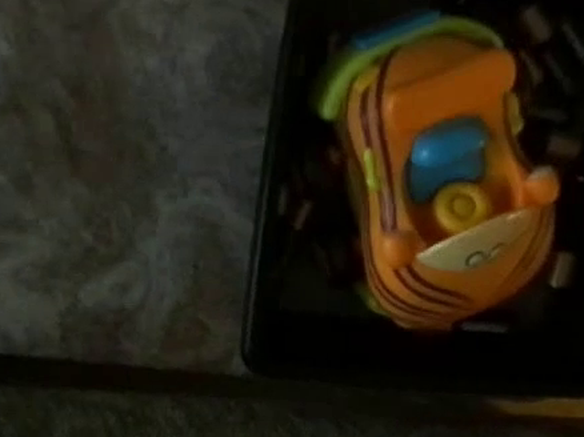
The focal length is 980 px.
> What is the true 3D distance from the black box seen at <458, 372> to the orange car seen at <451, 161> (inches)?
3.8 inches
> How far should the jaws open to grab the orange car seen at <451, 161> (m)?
0.063 metres
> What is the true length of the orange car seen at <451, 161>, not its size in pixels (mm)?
114 millimetres
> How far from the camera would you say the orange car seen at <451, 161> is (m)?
0.361 metres
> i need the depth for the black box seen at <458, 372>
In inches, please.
16.4 inches
